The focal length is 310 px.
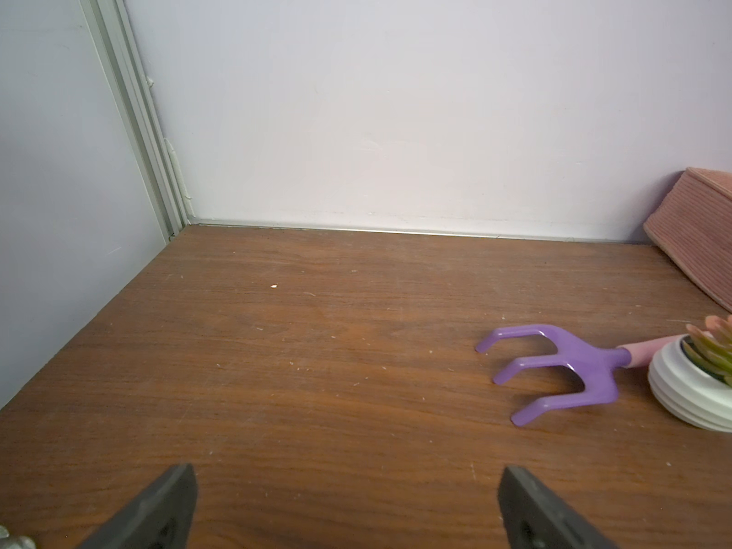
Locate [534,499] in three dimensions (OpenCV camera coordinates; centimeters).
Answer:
(4.2, 5.3, 7.7)

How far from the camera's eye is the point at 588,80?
413 mm

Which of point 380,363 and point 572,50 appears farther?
point 572,50

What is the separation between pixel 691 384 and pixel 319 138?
465mm

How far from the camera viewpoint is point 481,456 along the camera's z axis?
218 millimetres

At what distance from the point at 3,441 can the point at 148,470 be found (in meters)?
0.118

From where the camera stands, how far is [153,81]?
42.2 centimetres

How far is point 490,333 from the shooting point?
0.326m

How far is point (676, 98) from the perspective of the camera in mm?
414

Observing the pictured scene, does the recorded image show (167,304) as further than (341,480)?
Yes

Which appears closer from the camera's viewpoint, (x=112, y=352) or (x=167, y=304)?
(x=112, y=352)

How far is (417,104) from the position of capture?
17.33 inches

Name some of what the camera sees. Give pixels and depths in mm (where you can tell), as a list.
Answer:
- purple rake (573,366): 257 mm
- white ribbed pot (714,395)

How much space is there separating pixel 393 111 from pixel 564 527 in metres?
0.461

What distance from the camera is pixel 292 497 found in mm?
188

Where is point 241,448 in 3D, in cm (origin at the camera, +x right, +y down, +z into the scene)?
(-9.0, 11.8, 21.2)

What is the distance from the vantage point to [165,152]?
0.453 metres

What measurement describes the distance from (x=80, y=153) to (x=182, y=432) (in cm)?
32.3
